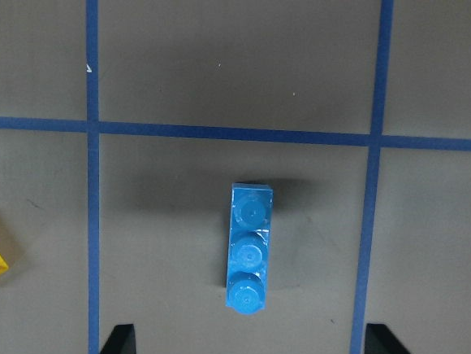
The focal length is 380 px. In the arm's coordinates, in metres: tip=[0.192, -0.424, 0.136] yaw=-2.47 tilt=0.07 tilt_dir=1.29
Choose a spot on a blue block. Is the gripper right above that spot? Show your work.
Blue block: pixel (248, 248)
Spot straight below the gripper: (249, 255)
Gap right in the image ~ -0.001 m
Gap up in the image ~ 0.006 m
Image right, in the arm's axes = (cos(yaw), sin(yaw)) = (cos(-2.47), sin(-2.47)) = (-0.783, -0.622)
Image up, in the arm's axes = (-sin(yaw), cos(yaw)) = (0.622, -0.783)
Move = gap right * image right + gap up * image up = -0.001 * (-0.783, -0.622) + 0.006 * (0.622, -0.783) = (0.005, -0.004) m
New position = tip + move = (0.192, -0.424) + (0.005, -0.004) = (0.197, -0.428) m
Distance to move = sqrt(0.005**2 + (-0.004)**2) = 0.006 m
Lined up (within 0.02 m)? 0.006 < 0.02, so yes
